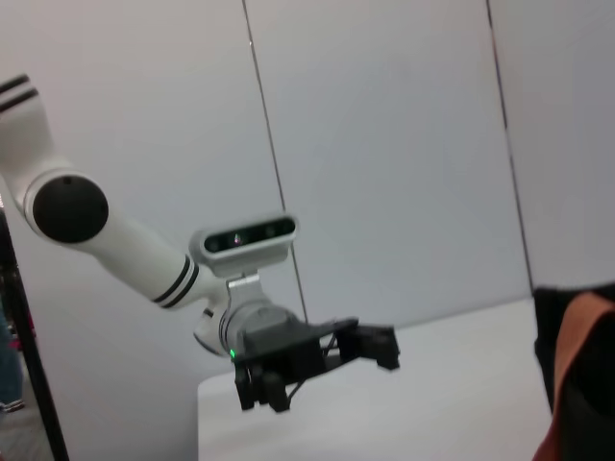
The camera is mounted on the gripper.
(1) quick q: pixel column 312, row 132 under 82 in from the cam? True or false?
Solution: true
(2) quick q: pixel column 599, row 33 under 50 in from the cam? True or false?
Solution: true
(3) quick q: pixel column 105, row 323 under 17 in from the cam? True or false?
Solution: false
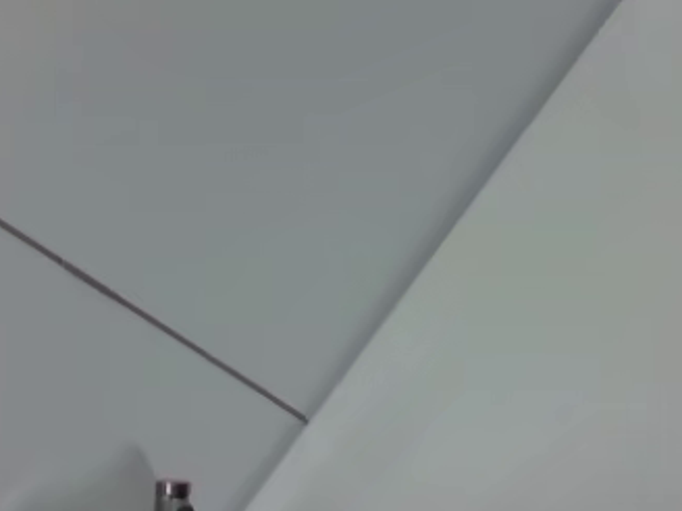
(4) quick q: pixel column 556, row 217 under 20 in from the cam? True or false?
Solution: false
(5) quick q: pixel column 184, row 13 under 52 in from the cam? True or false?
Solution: true
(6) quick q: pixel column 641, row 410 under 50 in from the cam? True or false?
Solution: true
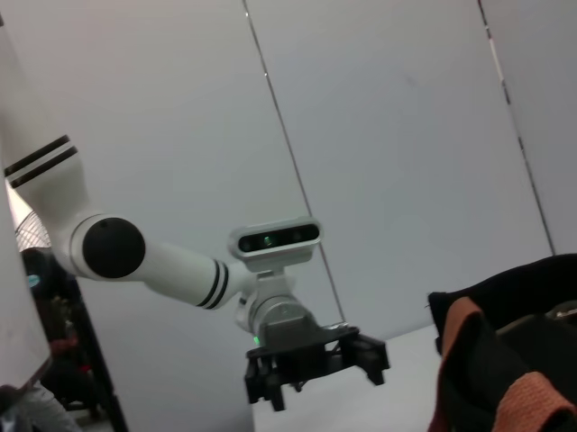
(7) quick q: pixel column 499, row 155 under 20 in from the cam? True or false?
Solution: false
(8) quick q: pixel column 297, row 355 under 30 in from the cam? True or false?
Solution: true
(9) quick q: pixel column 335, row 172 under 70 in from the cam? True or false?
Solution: true
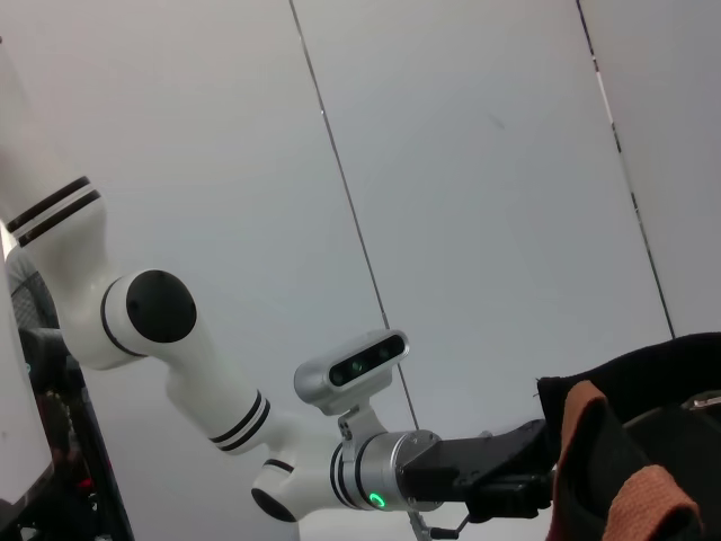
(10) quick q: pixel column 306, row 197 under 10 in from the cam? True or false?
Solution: false
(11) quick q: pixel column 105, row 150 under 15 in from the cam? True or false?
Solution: false
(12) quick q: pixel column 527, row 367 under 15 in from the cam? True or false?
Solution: false
